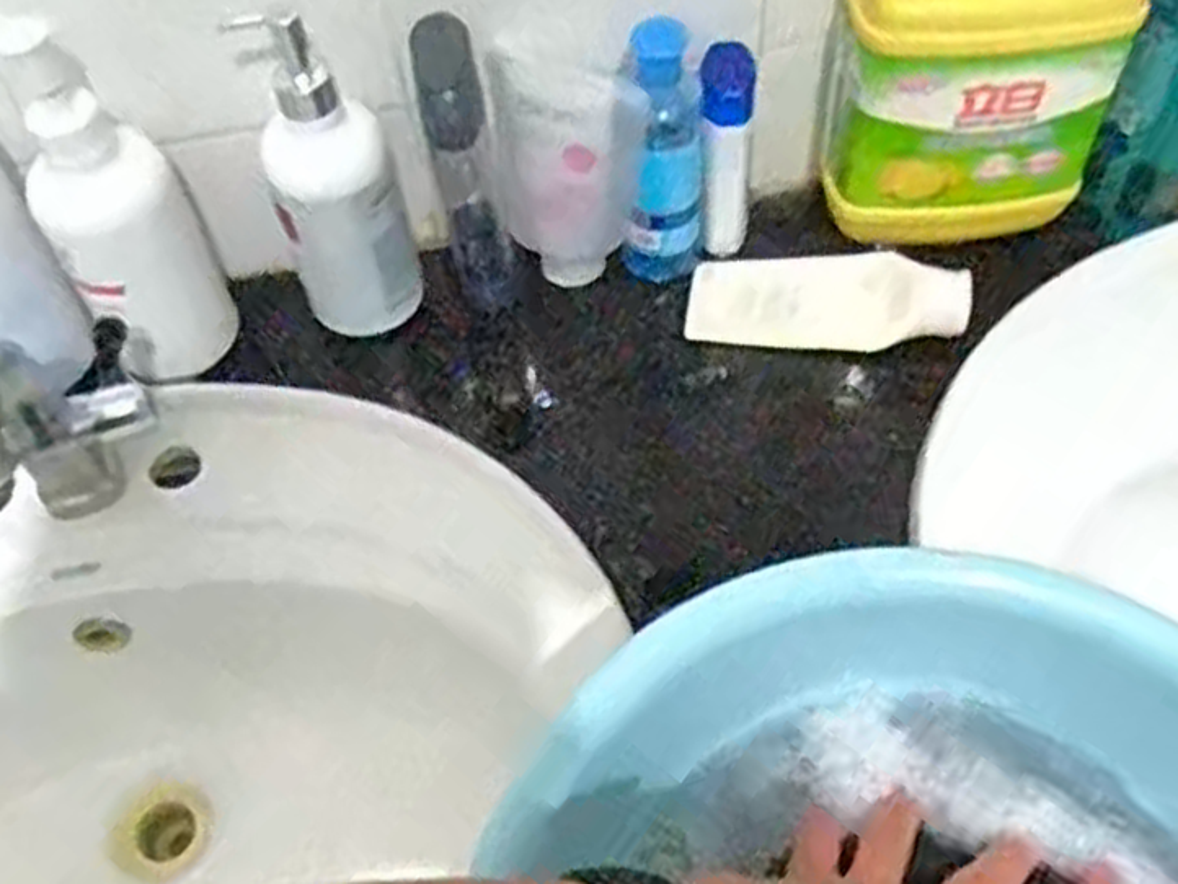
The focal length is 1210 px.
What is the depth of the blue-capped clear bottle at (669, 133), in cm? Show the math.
Edge pixels: (667, 15), (660, 284)
Physical size ≈ 14.7 cm
Size in the image = √((667 - 660)² + (284 - 15)²) = 269 px
Distance from the camera = focal length · physical size / size in the image = 1210 · 14.7 / 269 = 66.1 cm
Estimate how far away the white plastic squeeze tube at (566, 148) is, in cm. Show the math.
Edge pixels: (563, 58), (564, 288)
Physical size ≈ 13.1 cm
Size in the image = √((564 - 563)² + (288 - 58)²) = 230 px
Distance from the camera = focal length · physical size / size in the image = 1210 · 13.1 / 230 = 68.9 cm
